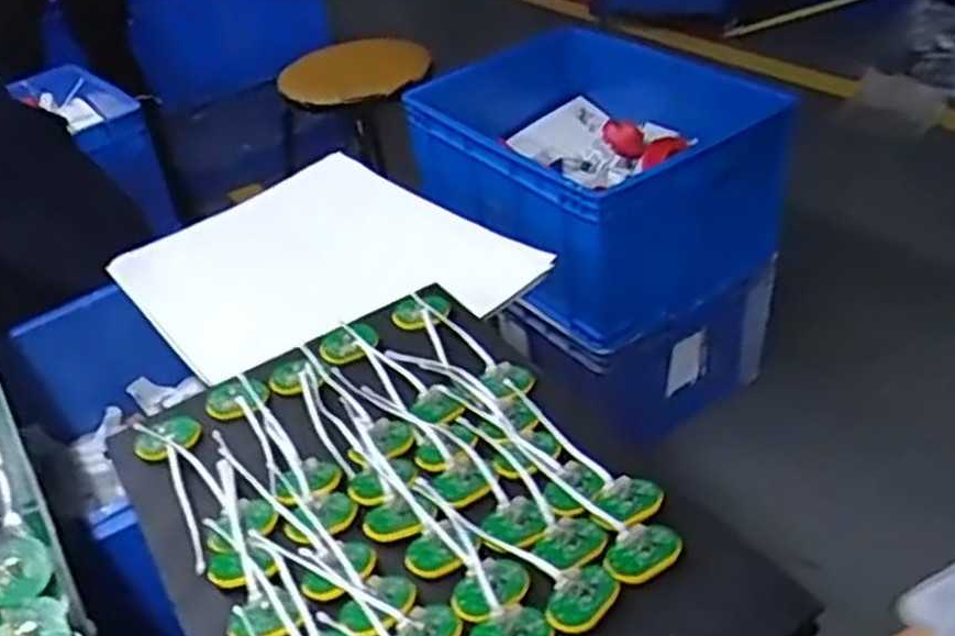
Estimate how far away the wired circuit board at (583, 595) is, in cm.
57.9
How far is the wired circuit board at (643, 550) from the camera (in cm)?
59.3
